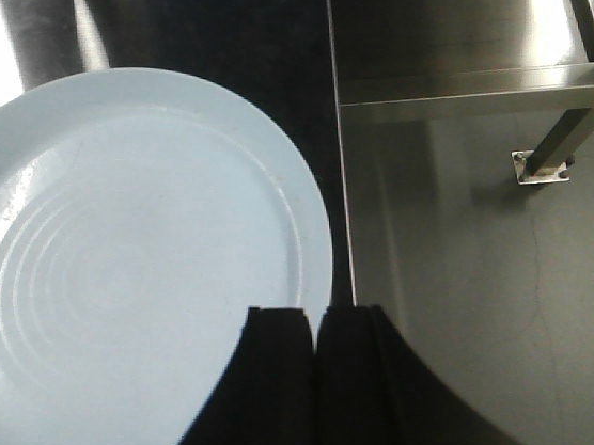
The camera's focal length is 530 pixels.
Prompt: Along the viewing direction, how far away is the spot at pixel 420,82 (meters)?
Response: roughly 0.728 m

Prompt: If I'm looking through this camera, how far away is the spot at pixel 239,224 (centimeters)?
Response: roughly 24.0 cm

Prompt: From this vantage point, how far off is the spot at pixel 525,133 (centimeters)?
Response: roughly 110.0 cm

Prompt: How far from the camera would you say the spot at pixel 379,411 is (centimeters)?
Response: roughly 8.3 cm

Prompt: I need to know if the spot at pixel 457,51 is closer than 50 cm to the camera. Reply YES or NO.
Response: NO

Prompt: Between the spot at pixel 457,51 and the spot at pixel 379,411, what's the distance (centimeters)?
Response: roughly 75.9 cm

